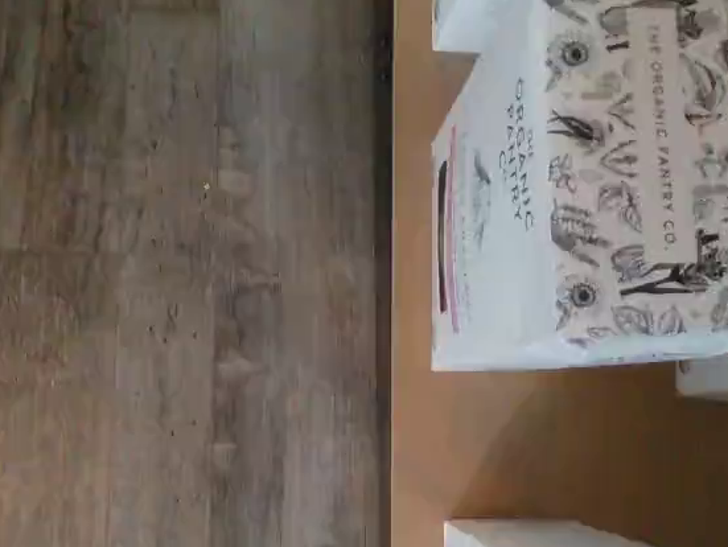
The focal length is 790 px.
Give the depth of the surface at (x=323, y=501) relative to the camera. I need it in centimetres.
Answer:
44.9 centimetres.
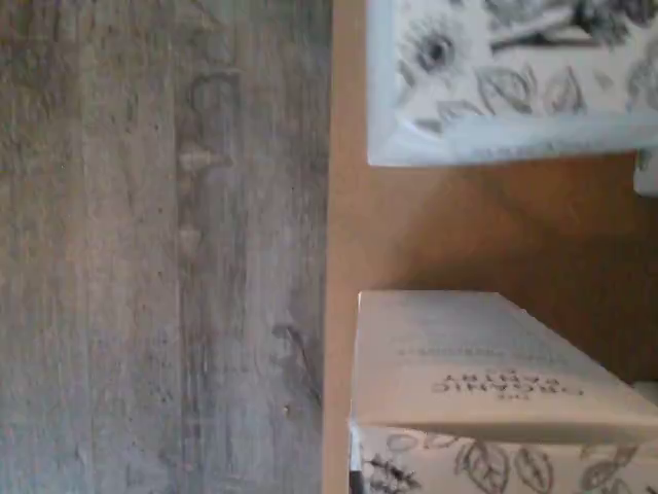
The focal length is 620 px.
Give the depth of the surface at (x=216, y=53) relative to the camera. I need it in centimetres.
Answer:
36.3 centimetres.
